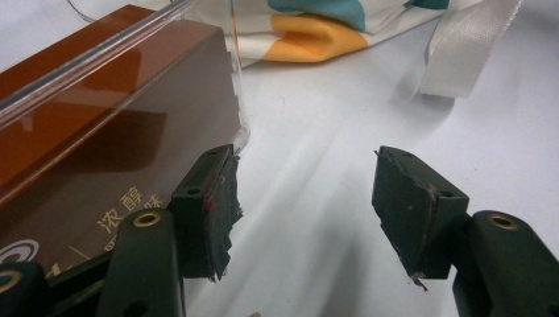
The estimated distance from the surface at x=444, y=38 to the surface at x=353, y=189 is 8 cm.
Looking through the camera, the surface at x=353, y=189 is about 13 cm away.
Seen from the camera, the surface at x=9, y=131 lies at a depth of 7 cm.
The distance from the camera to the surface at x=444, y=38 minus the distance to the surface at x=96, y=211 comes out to 5 cm.
